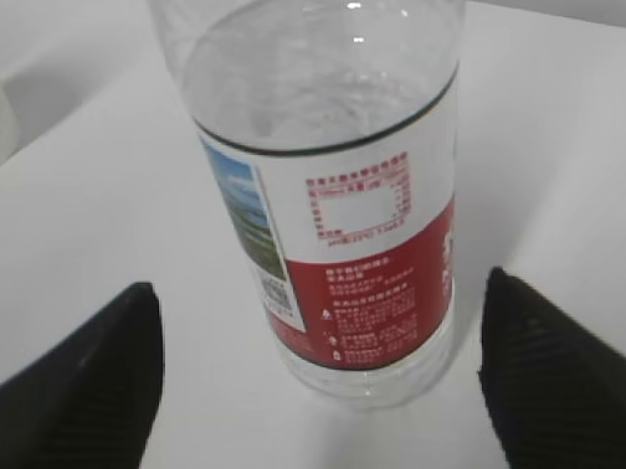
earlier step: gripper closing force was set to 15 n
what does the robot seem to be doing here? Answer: it looks like the gripper is lining up to grab the clear container in front of it.
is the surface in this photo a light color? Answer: yes, it's whitish.
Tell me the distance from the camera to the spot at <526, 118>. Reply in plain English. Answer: The distance between the lens and the spot at <526, 118> is 29.7 cm.
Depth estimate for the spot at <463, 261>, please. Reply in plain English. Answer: The spot at <463, 261> has a depth from the camera of 24.9 cm.
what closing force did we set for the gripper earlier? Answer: 15 n
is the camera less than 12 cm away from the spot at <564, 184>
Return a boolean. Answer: False
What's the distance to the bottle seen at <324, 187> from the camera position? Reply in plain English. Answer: From the look of it, the bottle seen at <324, 187> is 12.9 cm from the camera.
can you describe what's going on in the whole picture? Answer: a clear plastic bottle with a red and white label stands on a pale surface, with its top out of frame. two dark, blurry gripper fingers reach in from the lower left and lower right. there's also a bit of something pale at the left edge.
